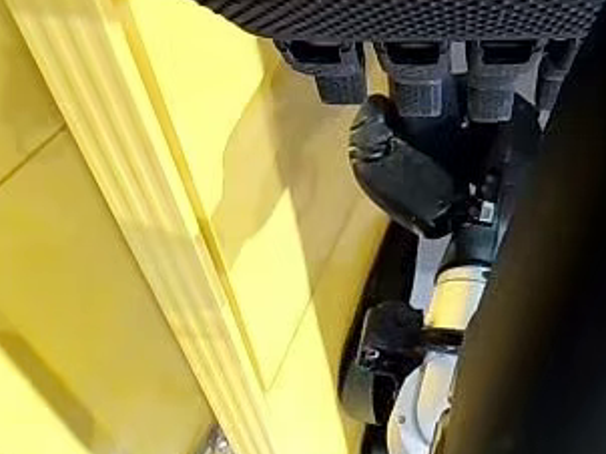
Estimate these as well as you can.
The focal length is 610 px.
The range from the camera to the surface at 600,354 is 62 millimetres.
A string stretched from the surface at 259,27 to the surface at 572,390 would measure 64 millimetres.
The camera is separated from the surface at 520,430 by 77 millimetres.
